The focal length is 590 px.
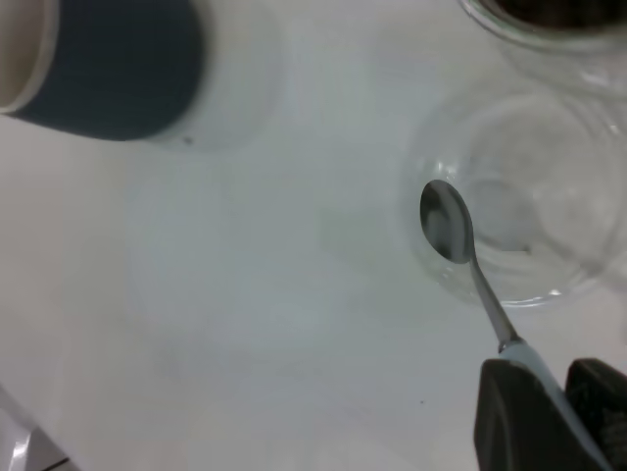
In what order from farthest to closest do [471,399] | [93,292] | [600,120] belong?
[93,292]
[471,399]
[600,120]

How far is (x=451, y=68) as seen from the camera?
0.245 meters

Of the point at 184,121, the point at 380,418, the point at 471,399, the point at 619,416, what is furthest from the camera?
the point at 184,121

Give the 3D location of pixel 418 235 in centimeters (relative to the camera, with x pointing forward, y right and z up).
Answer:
(25.5, 4.7, 0.3)

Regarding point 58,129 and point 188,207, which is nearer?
point 58,129

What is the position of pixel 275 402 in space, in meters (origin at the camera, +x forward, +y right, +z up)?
(0.306, -0.017, -0.083)

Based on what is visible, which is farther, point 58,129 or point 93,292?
point 93,292

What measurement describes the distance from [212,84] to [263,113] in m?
0.041

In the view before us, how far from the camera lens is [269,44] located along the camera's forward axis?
0.987ft

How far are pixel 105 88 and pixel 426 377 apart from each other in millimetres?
194

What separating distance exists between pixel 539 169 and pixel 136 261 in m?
0.244

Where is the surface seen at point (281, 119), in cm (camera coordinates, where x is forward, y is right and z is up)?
(29.8, -1.3, 6.1)

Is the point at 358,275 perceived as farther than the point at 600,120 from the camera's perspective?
Yes

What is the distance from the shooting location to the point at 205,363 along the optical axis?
1.106ft

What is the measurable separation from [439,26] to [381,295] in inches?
4.60

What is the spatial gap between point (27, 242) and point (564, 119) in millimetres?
378

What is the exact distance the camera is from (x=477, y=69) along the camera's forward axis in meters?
0.238

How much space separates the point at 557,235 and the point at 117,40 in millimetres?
206

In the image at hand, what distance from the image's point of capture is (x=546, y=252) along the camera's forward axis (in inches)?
8.83

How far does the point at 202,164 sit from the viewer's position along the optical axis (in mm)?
332

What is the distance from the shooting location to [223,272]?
326 millimetres

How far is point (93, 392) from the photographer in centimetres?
40.4

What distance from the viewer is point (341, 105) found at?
0.908 feet
